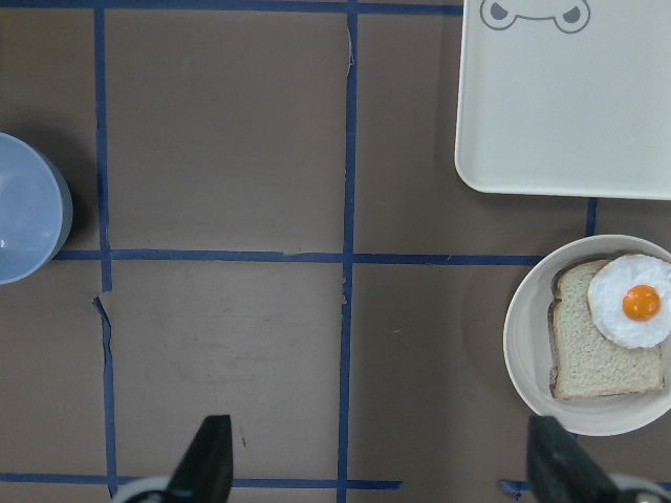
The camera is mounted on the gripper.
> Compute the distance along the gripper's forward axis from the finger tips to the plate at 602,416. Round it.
0.31 m.
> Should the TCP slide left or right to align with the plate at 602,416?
Right.
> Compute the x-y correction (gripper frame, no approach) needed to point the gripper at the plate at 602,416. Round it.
0.25 m right, then 0.14 m down.
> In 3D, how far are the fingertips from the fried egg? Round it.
0.40 m.
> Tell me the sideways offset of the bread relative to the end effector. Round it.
0.23 m right.
